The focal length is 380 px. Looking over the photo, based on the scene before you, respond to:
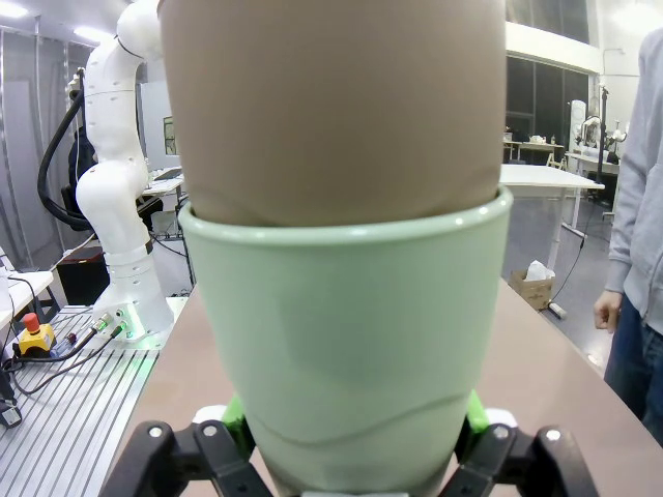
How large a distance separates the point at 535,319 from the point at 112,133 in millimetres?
841

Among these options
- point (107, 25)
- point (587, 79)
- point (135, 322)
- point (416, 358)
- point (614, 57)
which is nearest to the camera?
point (416, 358)

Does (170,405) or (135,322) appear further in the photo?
(135,322)

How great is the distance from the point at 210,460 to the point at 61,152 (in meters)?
5.511

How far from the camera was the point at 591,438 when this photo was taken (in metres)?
0.306

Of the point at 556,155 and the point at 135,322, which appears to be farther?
the point at 556,155

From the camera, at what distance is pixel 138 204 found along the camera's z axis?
2.396m

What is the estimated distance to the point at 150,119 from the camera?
4.986 meters

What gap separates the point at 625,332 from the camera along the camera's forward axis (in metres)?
0.594

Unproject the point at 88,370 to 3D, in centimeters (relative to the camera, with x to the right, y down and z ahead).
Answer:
(-52.5, 23.6, 66.1)

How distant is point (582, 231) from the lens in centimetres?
373.5

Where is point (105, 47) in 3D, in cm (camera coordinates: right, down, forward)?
(-43.4, -41.2, 53.4)

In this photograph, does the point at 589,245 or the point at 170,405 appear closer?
the point at 170,405

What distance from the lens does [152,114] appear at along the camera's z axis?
4.959 m

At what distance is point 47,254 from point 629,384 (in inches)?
210.53

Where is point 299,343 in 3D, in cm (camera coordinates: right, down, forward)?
(-0.6, 1.5, 6.5)

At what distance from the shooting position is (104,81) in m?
0.554

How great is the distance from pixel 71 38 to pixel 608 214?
7.914m

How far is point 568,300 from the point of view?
2.338m

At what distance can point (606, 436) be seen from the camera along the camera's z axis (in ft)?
0.990

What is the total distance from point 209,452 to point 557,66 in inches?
324.83

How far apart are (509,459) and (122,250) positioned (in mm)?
799

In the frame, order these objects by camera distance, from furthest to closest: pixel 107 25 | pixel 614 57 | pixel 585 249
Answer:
pixel 614 57 > pixel 107 25 > pixel 585 249
